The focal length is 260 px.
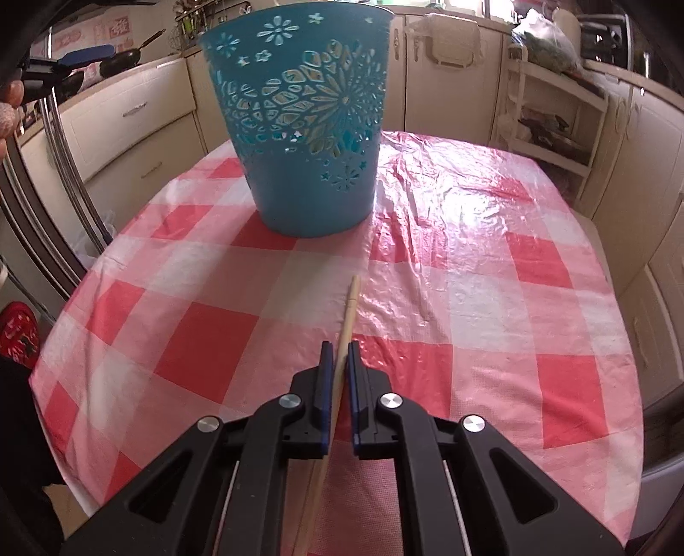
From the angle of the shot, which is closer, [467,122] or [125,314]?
[125,314]

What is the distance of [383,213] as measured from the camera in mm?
206

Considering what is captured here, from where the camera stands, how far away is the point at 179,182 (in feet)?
0.921

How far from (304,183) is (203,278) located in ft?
0.323

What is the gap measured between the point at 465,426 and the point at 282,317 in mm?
112

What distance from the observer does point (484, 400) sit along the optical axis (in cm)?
10.6

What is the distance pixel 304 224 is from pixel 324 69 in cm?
10.7

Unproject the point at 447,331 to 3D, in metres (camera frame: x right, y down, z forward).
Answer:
(0.058, 0.025, 0.134)

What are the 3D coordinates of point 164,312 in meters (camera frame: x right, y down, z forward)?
(-0.124, 0.018, 0.152)

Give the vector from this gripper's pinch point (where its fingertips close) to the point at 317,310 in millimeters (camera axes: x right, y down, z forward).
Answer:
(-15, -23, 20)

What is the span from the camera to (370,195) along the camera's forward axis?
0.191 meters

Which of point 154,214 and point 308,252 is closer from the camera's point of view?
point 308,252

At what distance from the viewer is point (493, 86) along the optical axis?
65.3 cm

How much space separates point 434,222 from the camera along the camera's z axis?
19.7cm

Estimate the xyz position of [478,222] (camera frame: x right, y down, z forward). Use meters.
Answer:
(0.114, -0.054, 0.195)

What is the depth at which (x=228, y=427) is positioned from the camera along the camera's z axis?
70 millimetres

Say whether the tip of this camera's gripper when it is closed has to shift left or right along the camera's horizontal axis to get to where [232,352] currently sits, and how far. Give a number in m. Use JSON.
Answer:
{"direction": "left", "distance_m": 0.062}

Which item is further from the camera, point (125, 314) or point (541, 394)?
point (125, 314)

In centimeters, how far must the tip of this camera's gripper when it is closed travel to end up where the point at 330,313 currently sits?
2.9

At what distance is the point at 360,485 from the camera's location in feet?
0.286

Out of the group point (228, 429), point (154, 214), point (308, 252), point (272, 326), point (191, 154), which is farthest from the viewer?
point (191, 154)

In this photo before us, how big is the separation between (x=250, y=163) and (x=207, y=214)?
0.349ft

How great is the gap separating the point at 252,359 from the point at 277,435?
73 millimetres

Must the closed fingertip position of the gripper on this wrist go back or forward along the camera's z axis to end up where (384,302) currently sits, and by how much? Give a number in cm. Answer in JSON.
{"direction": "forward", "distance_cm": 2.1}

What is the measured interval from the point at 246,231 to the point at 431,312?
0.155 metres

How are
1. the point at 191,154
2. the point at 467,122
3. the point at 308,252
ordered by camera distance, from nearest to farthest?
the point at 308,252, the point at 467,122, the point at 191,154

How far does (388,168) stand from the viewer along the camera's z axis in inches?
10.15
